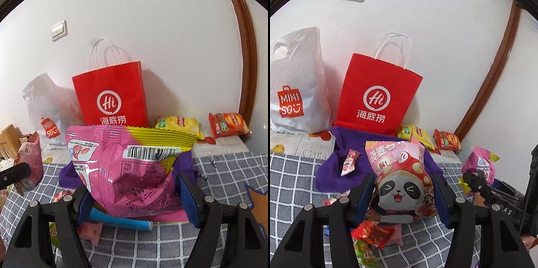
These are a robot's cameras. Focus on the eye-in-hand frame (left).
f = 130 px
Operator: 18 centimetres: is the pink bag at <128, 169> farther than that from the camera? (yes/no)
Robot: No.
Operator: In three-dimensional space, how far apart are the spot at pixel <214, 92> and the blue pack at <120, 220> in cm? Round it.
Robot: 56
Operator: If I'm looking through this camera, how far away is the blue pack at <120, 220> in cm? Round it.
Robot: 18
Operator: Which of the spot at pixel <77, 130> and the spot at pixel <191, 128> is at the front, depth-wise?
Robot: spot at pixel <77, 130>
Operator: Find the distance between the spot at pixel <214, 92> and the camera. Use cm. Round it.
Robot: 44
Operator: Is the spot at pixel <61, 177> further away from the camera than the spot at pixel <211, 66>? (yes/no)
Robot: No.
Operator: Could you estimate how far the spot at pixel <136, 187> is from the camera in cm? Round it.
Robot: 8
